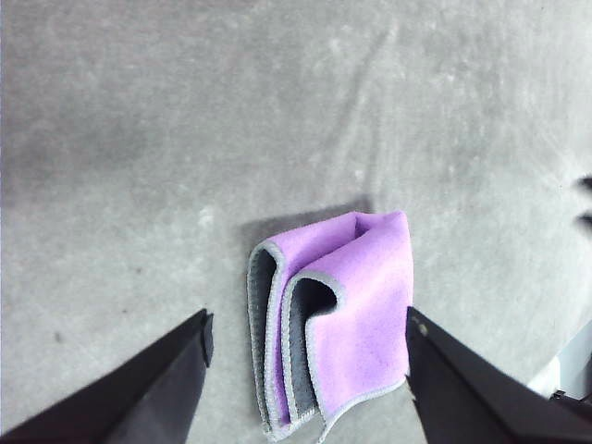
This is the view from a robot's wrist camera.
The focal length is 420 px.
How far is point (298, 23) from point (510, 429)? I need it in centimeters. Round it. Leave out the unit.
25
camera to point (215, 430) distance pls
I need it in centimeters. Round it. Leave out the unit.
24
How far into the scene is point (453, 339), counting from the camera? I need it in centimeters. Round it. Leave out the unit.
11
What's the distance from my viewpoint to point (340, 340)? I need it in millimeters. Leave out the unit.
272
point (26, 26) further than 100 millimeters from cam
Yes.
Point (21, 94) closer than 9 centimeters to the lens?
No.
